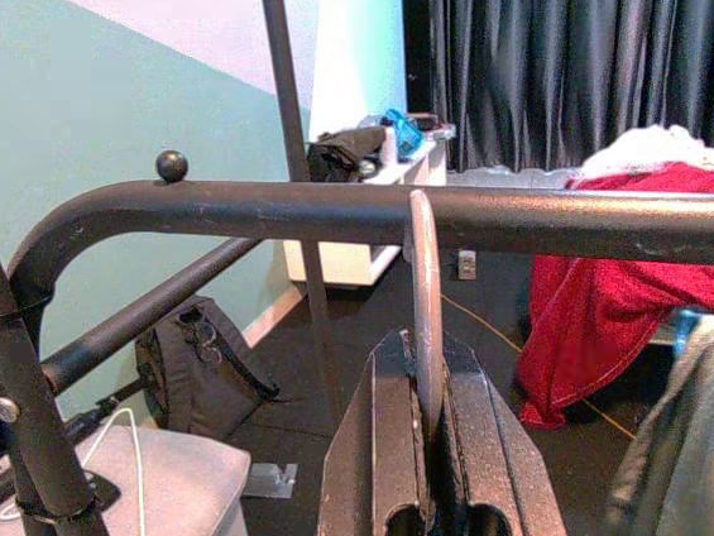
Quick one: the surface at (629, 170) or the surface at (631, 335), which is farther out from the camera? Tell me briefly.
the surface at (629, 170)

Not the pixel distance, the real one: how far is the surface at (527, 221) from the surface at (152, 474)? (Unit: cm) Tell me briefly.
Best guess: 85.7 centimetres.

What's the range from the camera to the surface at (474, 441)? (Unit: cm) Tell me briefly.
Somewhere near 7.2 centimetres.

